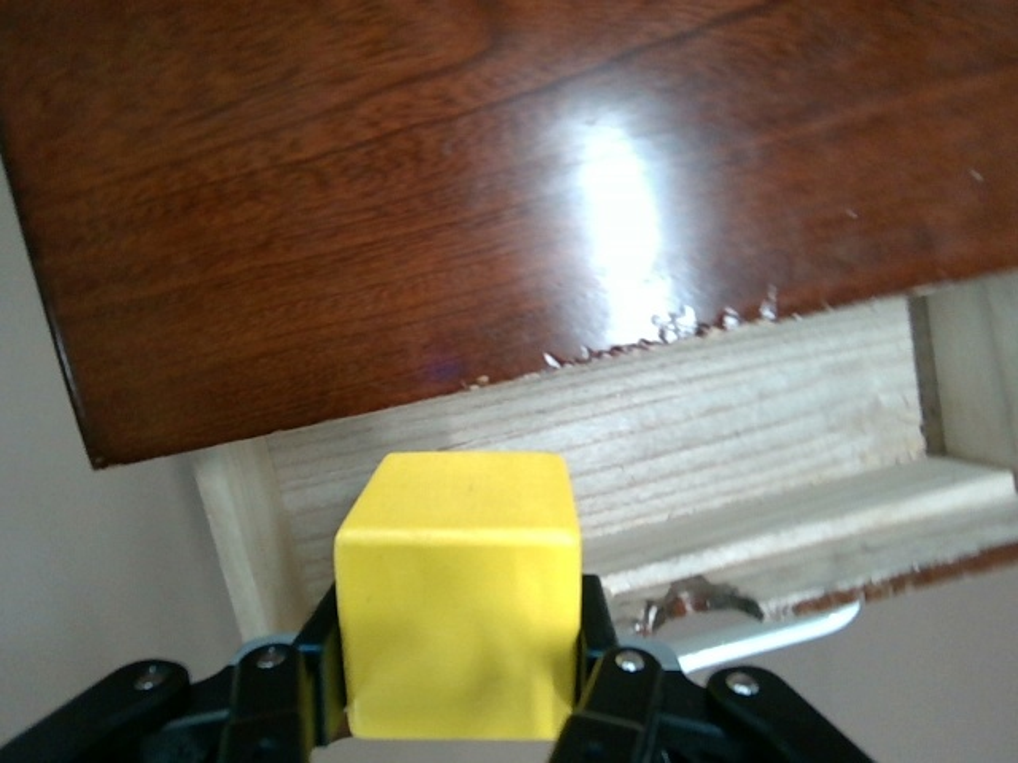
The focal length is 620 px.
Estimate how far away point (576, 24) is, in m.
0.177
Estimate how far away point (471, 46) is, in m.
0.175
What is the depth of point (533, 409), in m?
0.271
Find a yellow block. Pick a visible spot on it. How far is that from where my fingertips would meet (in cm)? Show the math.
Where the fingertips would meet: at (472, 607), depth ≈ 16.4 cm
Yellow block: at (457, 544), depth ≈ 12.1 cm
Ahead = object depth - fingertip depth = 12.1 - 16.4 = -4.3 cm
Right of the fingertips ≈ 0.0 cm
Down from the fingertips ≈ -2.8 cm
Distance = √(ahead² + right² + down²) = √((-4.3)² + 0.0² + (-2.8)²) = 5.1 cm
